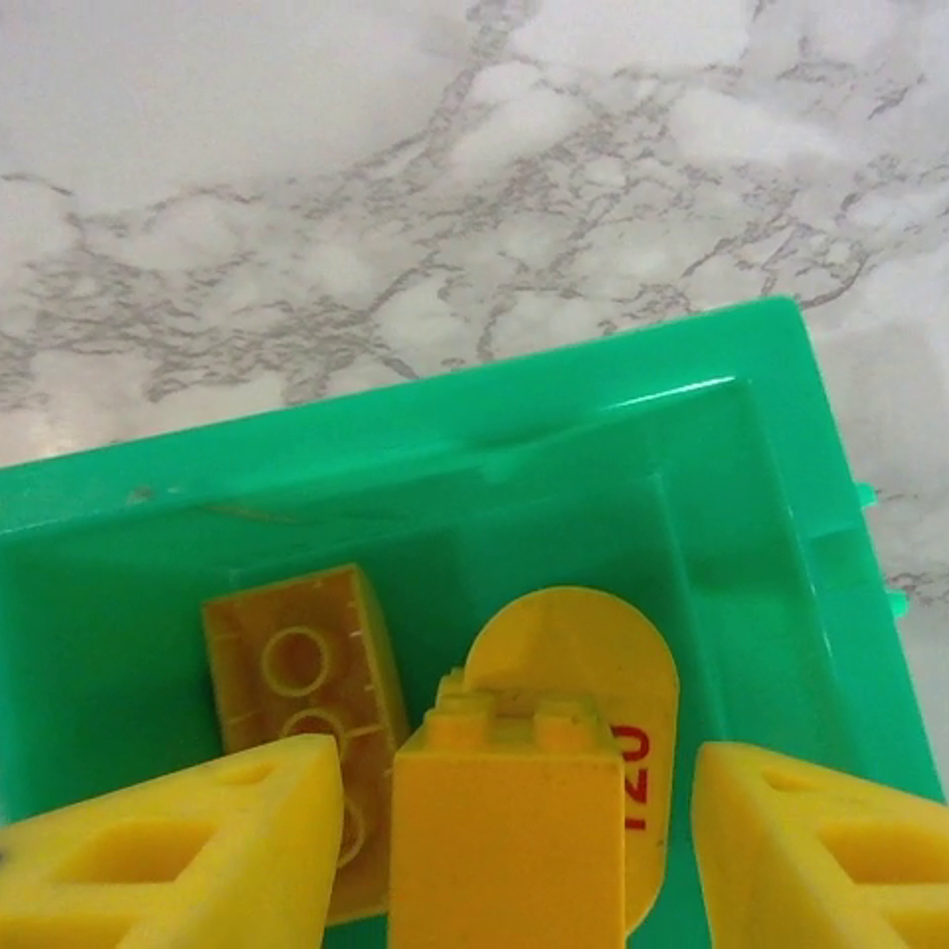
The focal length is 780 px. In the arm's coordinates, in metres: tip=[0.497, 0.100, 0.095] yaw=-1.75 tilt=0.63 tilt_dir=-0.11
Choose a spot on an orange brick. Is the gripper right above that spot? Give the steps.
Orange brick: pixel (511, 823)
Going straight down, the gripper lands at: (524, 763)
Gap right in the image ~ -0.002 m
Gap up in the image ~ -0.007 m
Image right, in the arm's axes = (cos(yaw), sin(yaw)) = (cos(-1.75), sin(-1.75)) = (-0.178, -0.984)
Image up, in the arm's axes = (-sin(yaw), cos(yaw)) = (0.984, -0.178)
Move = gap right * image right + gap up * image up = -0.002 * (-0.178, -0.984) + (-0.007) * (0.984, -0.178) = (-0.007, 0.003) m
New position = tip + move = (0.497, 0.100) + (-0.007, 0.003) = (0.490, 0.103) m
Distance to move = sqrt((-0.007)**2 + 0.003**2) = 0.008 m
Lined up (within 0.02 m)? 0.008 < 0.02, so yes
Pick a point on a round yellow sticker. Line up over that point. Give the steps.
Round yellow sticker: pixel (572, 643)
Going straight down, the gripper lands at: (524, 763)
Gap right in the image ~ 0.007 m
Gap up in the image ~ 0.017 m
Image right, in the arm's axes = (cos(yaw), sin(yaw)) = (cos(-1.75), sin(-1.75)) = (-0.178, -0.984)
Image up, in the arm's axes = (-sin(yaw), cos(yaw)) = (0.984, -0.178)
Move = gap right * image right + gap up * image up = 0.007 * (-0.178, -0.984) + 0.017 * (0.984, -0.178) = (0.015, -0.010) m
New position = tip + move = (0.497, 0.100) + (0.015, -0.010) = (0.512, 0.090) m
Distance to move = sqrt(0.015**2 + (-0.010)**2) = 0.018 m
Lined up before moving (within 0.02 m)? 0.018 < 0.02, so yes
